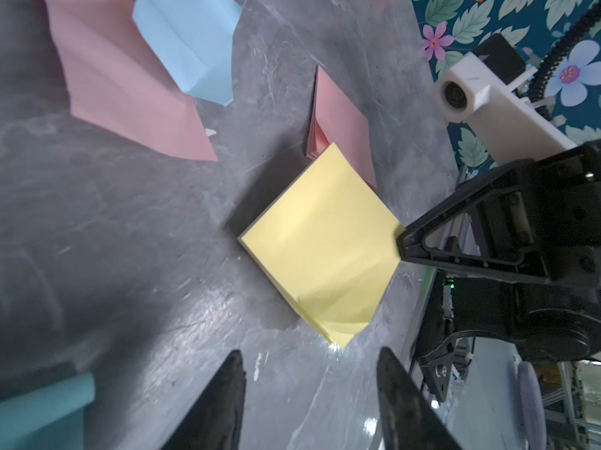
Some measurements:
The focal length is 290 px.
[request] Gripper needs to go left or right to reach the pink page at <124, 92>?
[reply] left
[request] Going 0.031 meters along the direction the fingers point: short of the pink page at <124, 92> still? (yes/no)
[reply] yes
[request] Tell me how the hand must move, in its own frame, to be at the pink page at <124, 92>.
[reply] left: 0.069 meters, up: 0.073 meters, forward: 0.047 meters
